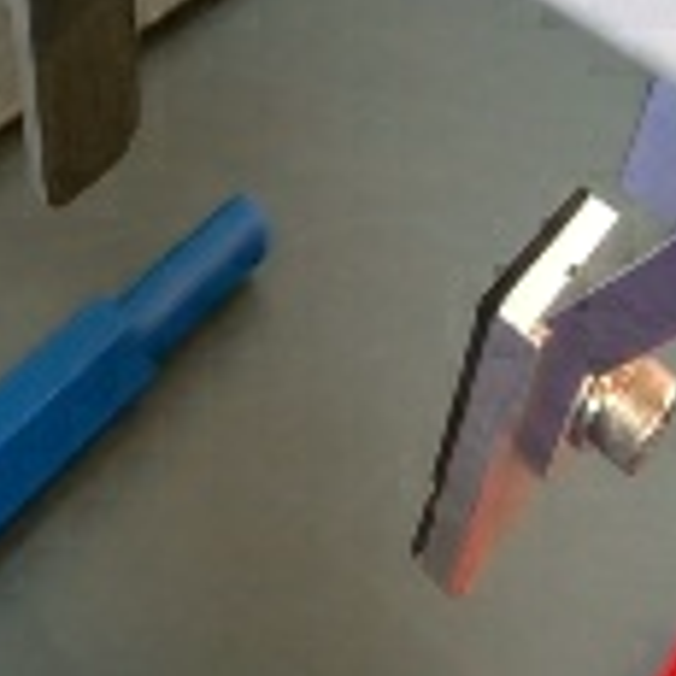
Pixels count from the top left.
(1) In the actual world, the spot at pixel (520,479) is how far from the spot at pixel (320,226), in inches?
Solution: 5.6
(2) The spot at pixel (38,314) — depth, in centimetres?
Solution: 23.7
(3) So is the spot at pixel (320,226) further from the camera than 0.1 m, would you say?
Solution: yes
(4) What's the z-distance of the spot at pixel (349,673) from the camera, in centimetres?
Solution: 18.6
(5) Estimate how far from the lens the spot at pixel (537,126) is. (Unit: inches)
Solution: 11.6
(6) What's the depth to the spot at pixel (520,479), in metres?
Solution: 0.130
